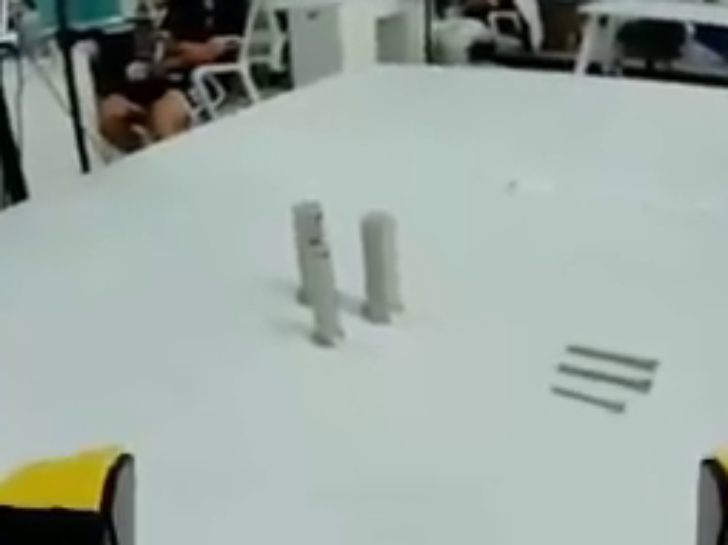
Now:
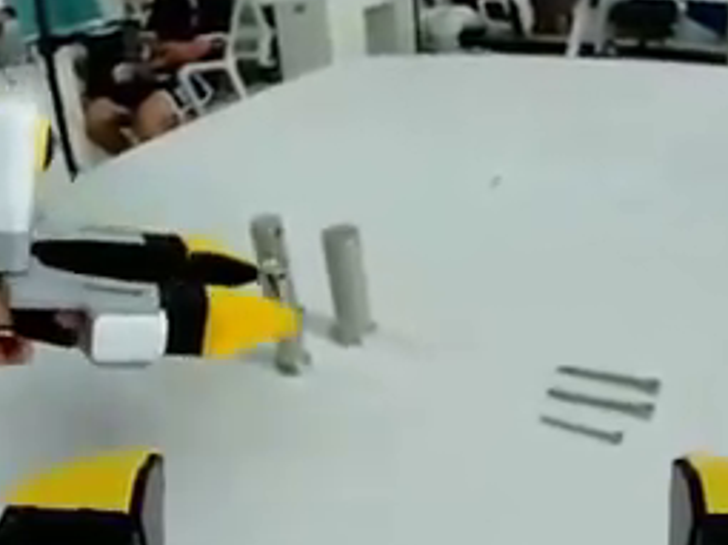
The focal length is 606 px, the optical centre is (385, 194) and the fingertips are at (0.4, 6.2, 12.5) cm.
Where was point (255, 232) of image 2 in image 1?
[297, 217]
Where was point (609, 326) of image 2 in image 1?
[613, 315]
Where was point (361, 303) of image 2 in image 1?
[391, 286]
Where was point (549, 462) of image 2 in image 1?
[560, 433]
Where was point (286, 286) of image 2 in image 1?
[326, 266]
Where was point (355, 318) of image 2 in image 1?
[385, 299]
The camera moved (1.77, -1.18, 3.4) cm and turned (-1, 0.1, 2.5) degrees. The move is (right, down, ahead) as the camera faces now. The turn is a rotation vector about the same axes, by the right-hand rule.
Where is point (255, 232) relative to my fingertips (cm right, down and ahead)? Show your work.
Match in image 1: (297, 217)
Lens distortion: small
With the camera's turn undone = (297, 217) rotated by (1, -0.1, -2.5) degrees = (297, 210)
Disparity in x = 297 - 255 = 42 px
Pixels from centre = 297 - 385 = -88 px
Depth = (focal length * move right - pixels from centre * move ahead) / disparity = (606 * 1.77 - (-88) * 3.4) / 42 = (1072.62 - (-299.2)) / 42 = 1371.82 / 42 = 32.7 cm
Right of the camera = (x - centre x) * depth / focal length = (255 - 385) * 32.7 / 606 = -7.0 cm
Down from the camera = (y - centre y) * depth / focal length = (232 - 194) * 32.7 / 606 = 2.1 cm
Offset = (right, down, depth) - fingertips = (-7.0, 2.1, 32.7) - (0.4, 6.2, 12.5) = (-7.4, -4.1, 20.2) cm
If I closed now, would that point be between the fingertips? no
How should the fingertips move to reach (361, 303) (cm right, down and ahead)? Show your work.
Match in image 1: (391, 286)
Lens distortion: small
With the camera's turn undone = (391, 286) rotated by (1, -0.1, -2.5) degrees = (394, 275)
Disparity in x = 394 - 361 = 33 px
Pixels from centre = 394 - 385 = 9 px
Depth = (focal length * move right - pixels from centre * move ahead) / disparity = (606 * 1.77 - 9 * 3.4) / 33 = (1072.62 - 30.6) / 33 = 1042.02 / 33 = 31.6 cm
Right of the camera = (x - centre x) * depth / focal length = (361 - 385) * 31.6 / 606 = -1.3 cm
Down from the camera = (y - centre y) * depth / focal length = (303 - 194) * 31.6 / 606 = 5.7 cm
Offset = (right, down, depth) - fingertips = (-1.3, 5.7, 31.6) - (0.4, 6.2, 12.5) = (-1.7, -0.5, 19.1) cm
If I closed now, would that point be between the fingertips? no
